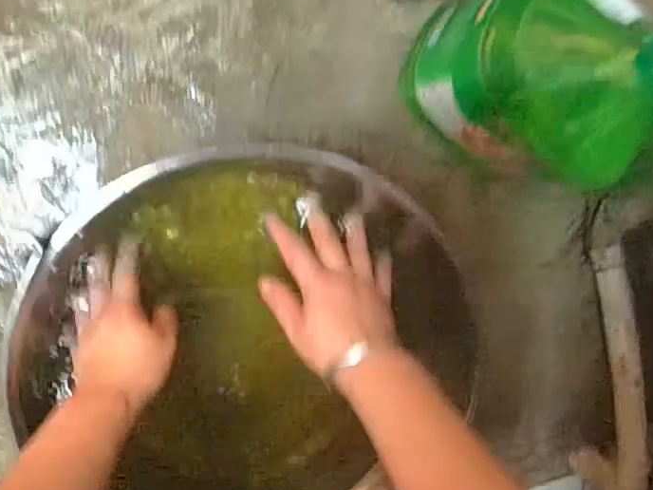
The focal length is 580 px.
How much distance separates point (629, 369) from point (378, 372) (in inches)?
22.97

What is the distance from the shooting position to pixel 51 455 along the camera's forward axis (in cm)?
27.4

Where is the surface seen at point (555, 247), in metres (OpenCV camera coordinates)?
(0.338, -0.012, 0.816)

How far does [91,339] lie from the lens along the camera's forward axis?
37.4 centimetres

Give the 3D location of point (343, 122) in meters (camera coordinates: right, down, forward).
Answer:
(0.025, -0.151, 0.707)

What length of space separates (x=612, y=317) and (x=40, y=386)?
2.450 ft

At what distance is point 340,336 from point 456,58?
0.32m

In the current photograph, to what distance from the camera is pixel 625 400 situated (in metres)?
0.78

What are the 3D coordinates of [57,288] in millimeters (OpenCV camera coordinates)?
(-198, 27, 399)

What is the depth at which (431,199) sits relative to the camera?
78.6 centimetres

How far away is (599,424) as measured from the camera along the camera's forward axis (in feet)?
2.89

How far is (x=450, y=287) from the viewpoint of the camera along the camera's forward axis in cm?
43.0

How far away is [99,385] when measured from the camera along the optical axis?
331mm

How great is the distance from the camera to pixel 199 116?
669mm

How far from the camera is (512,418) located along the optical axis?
0.93 m
